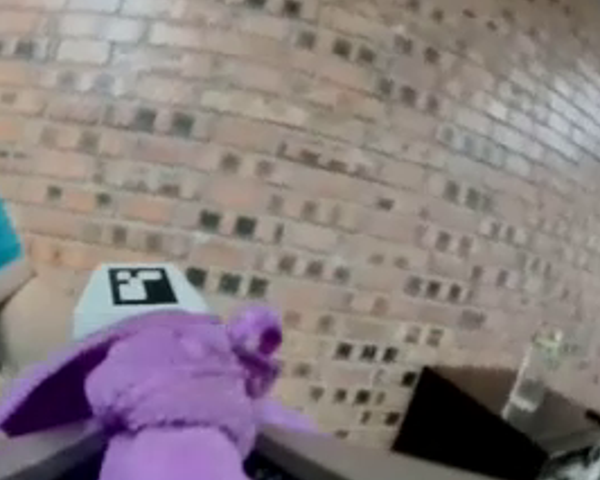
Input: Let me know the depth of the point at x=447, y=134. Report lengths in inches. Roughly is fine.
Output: approximately 33 inches
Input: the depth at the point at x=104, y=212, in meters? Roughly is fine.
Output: approximately 0.61 meters
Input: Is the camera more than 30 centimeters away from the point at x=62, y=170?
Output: yes
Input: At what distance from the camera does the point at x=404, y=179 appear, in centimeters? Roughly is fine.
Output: approximately 82 centimeters
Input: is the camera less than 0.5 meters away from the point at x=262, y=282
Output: no
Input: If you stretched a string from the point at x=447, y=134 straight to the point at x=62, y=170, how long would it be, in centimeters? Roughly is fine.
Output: approximately 89 centimeters
